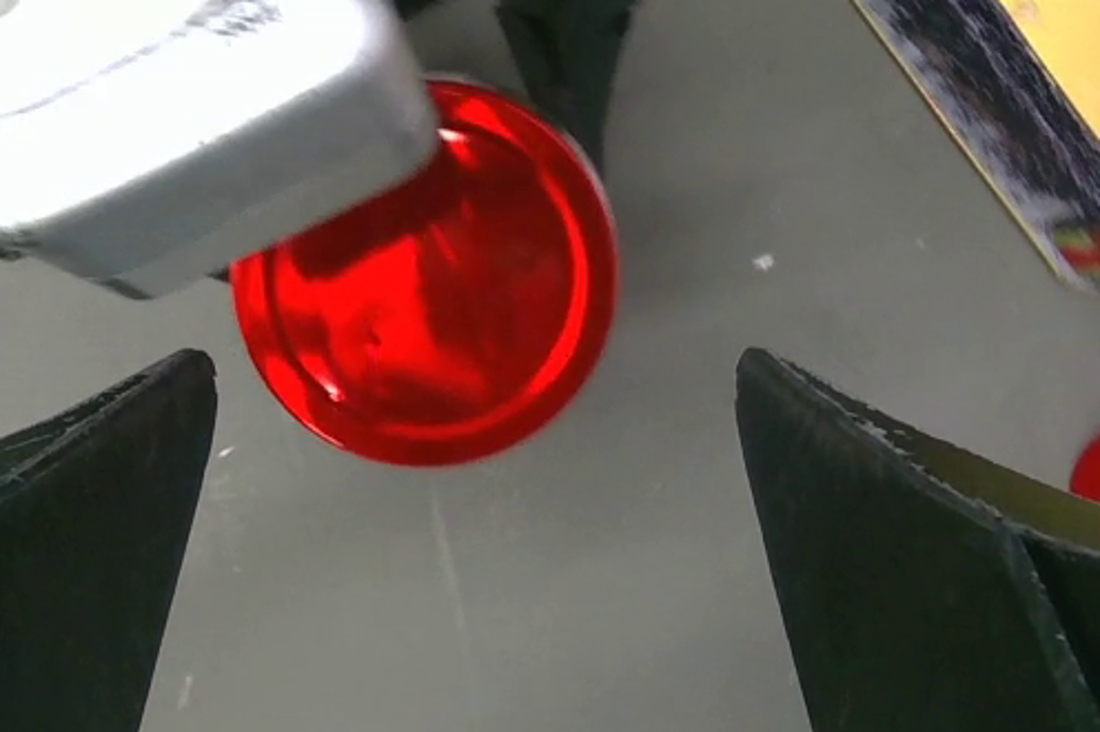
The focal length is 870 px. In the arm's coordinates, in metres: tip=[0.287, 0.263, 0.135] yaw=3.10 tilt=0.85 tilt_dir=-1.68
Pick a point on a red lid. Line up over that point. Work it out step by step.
Red lid: pixel (424, 327)
Where the gripper would land: (474, 375)
Error right in the picture ≈ -0.008 m
Error up in the picture ≈ 0.009 m
Picture right, in the arm's axes = (cos(yaw), sin(yaw)) = (cos(3.10), sin(3.10)) = (-0.999, 0.042)
Picture up, in the arm's axes = (-sin(yaw), cos(yaw)) = (-0.042, -0.999)
Move = error right × picture right + error up × picture up = -0.008 × (-0.999, 0.042) + 0.009 × (-0.042, -0.999) = (0.008, -0.009) m
Goal = tip + move = (0.287, 0.263) + (0.008, -0.009) = (0.295, 0.254) m
Distance to move = √(0.008² + (-0.009)²) = 0.012 m
Lined up already (within 0.02 m)? 0.012 < 0.02, so yes
